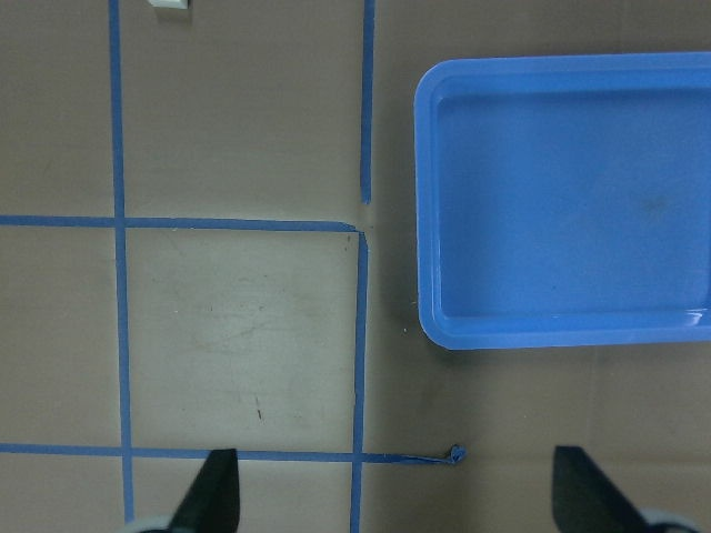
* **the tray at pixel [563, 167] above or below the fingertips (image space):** Above
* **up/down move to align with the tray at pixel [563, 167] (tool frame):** Up by 0.117 m
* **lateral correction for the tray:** Right
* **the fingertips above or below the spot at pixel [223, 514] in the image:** Above
